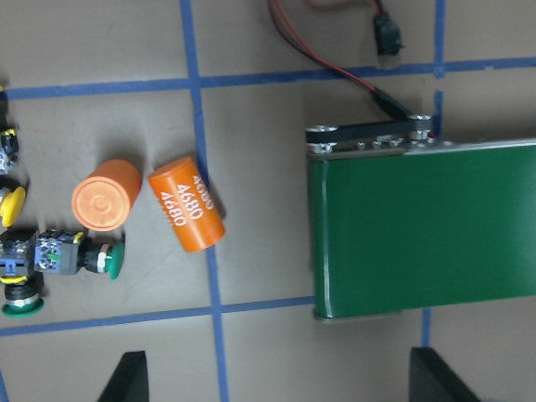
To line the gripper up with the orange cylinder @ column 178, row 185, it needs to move 3 inches left.
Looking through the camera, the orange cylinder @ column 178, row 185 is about 15 inches away.
